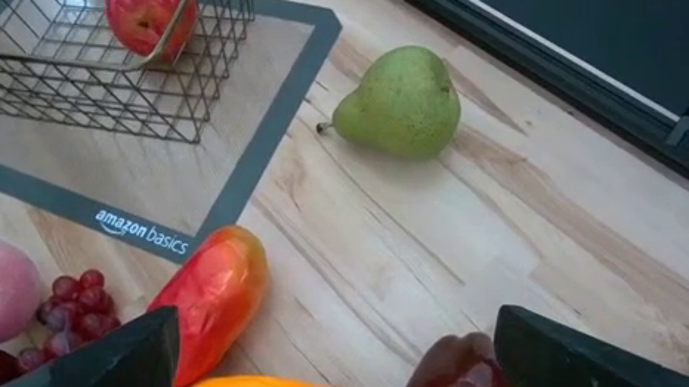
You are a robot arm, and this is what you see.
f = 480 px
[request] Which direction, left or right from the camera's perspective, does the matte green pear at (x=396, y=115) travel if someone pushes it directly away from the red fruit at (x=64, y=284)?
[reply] right
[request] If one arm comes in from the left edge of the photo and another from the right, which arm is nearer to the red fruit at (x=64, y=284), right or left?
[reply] left
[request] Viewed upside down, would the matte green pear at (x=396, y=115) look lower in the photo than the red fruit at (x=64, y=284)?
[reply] yes
